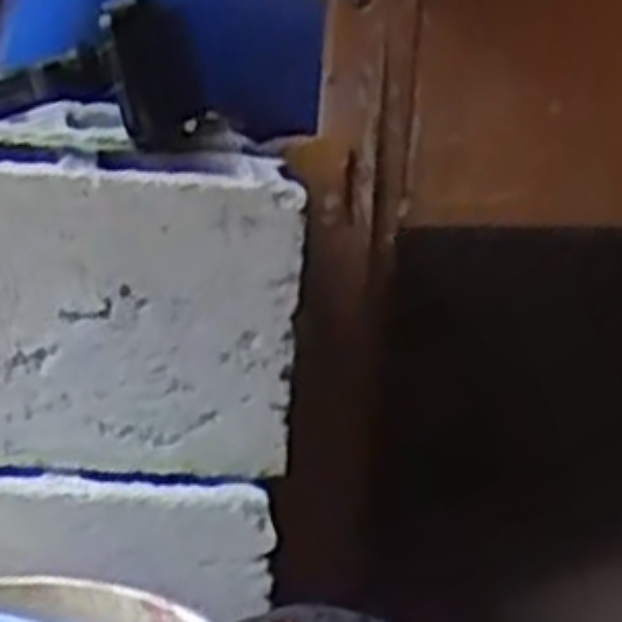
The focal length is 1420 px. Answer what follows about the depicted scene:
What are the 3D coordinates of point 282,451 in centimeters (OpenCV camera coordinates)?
(-1.9, 9.1, 92.8)

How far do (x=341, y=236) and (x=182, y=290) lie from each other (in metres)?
0.27

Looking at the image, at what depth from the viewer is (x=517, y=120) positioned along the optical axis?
1131 mm

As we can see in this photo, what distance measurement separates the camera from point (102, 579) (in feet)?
2.95

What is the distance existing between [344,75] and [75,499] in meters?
0.40

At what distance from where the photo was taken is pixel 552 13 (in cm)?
111.6

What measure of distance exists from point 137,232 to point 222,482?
6.95 inches

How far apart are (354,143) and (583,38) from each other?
0.645 feet

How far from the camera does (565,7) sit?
1.12 metres

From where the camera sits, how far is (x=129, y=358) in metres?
0.89

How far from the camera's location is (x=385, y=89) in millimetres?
1099

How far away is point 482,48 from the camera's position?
1109 mm

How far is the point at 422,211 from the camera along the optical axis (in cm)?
113.2

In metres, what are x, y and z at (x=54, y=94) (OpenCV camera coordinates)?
(-0.159, -0.135, 0.873)

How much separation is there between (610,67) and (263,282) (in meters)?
0.41

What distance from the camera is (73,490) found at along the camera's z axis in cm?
89.8

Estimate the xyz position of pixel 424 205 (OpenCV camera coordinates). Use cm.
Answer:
(8.9, -8.3, 112.9)
